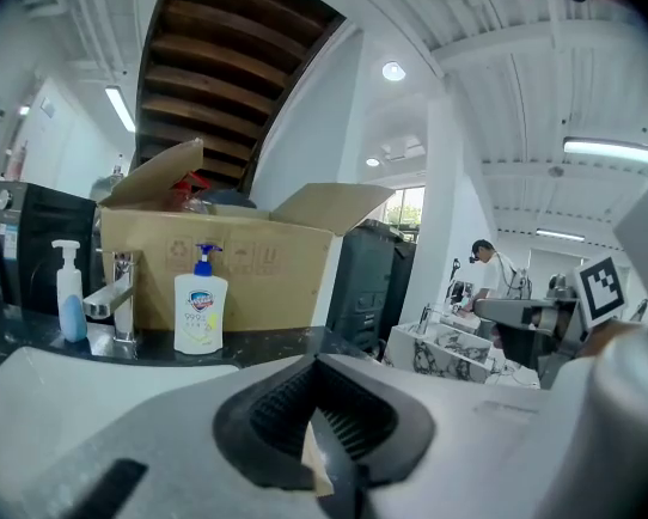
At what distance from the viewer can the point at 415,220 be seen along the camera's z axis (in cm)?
557.3

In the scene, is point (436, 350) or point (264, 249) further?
point (436, 350)

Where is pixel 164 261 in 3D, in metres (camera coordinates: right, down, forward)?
(-0.297, 0.000, 0.267)

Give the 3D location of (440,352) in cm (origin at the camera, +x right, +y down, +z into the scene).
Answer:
(46.8, 36.1, 60.3)

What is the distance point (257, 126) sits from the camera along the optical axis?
4.832 ft

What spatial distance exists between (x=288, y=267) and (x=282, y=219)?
0.418 metres

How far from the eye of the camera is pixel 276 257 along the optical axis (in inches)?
15.28

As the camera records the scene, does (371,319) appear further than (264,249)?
Yes

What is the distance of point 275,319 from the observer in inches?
17.19

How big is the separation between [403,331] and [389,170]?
6013 mm

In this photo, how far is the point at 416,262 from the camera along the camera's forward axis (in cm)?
127.8

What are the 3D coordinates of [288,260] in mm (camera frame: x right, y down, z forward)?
(-80, 1, 407)

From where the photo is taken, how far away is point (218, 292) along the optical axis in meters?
0.281

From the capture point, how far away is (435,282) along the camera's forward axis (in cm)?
114.3

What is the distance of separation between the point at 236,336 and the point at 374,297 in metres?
0.962

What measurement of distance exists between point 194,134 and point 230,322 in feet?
6.424

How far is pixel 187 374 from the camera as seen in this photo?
0.695 feet

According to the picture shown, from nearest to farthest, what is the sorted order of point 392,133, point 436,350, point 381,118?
1. point 436,350
2. point 381,118
3. point 392,133

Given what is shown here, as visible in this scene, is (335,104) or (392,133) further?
(392,133)

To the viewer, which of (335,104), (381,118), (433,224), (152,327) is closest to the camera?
(152,327)

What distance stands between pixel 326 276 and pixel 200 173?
1.997 m

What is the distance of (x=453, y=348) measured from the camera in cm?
86.6

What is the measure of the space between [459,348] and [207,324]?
120.7cm
